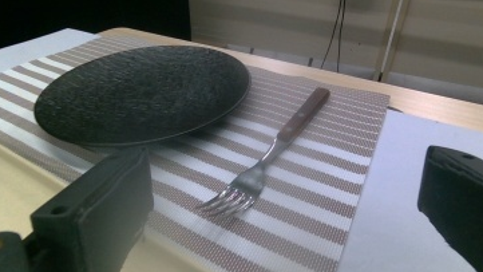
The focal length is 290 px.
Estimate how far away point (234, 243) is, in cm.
17.8
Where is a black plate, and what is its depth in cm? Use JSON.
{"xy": [139, 91], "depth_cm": 31.5}
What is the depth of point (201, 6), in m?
1.49
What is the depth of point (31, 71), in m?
0.37
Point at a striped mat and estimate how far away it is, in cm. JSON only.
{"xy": [324, 205], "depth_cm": 20.1}
